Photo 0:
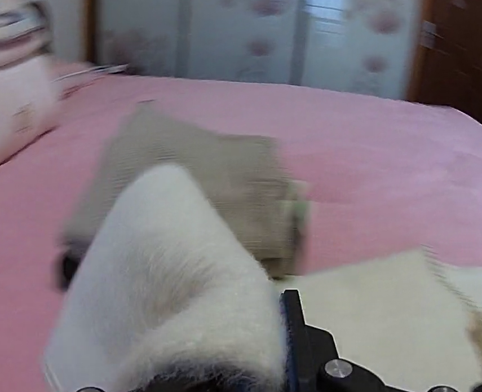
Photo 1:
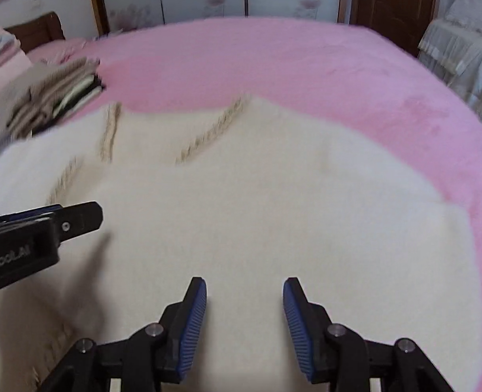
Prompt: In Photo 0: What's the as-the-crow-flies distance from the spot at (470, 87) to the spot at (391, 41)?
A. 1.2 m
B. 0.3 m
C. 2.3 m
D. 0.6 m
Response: A.

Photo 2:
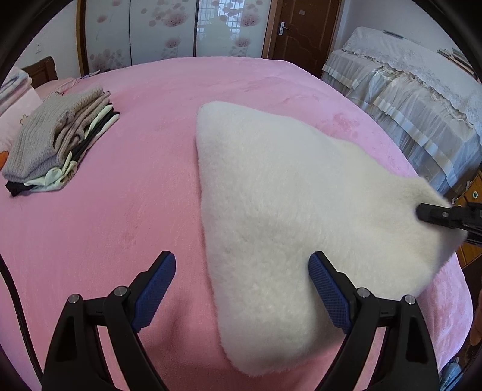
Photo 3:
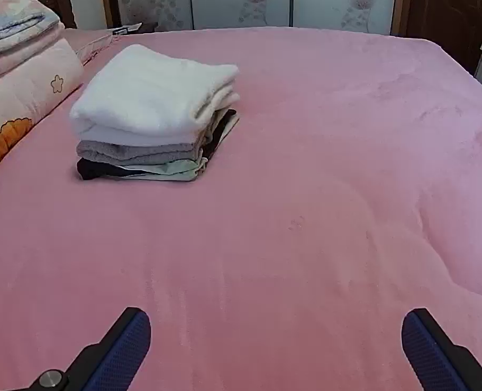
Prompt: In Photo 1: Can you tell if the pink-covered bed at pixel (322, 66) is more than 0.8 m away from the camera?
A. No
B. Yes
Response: A.

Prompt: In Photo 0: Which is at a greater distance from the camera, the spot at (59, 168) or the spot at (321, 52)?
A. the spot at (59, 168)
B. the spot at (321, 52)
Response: B.

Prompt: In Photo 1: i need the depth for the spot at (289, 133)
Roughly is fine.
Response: 0.2 m

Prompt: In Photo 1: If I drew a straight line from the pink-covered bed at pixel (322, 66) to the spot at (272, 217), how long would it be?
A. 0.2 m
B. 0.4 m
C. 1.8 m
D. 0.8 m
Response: B.

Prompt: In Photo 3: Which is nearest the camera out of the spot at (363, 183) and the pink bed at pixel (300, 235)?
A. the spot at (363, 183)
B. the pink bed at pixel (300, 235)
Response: B.

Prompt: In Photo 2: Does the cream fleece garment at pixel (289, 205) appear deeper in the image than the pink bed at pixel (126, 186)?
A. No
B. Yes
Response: A.

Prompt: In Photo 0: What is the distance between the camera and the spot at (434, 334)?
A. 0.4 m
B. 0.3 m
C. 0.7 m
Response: B.

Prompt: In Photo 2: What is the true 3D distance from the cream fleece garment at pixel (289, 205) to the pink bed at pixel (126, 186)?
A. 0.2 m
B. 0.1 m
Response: A.

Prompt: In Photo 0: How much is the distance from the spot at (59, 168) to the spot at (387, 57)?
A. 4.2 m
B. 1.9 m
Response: B.

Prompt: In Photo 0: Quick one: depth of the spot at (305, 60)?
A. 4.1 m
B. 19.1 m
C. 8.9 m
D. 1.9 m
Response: D.

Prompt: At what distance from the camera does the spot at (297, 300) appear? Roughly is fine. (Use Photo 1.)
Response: 0.1 m

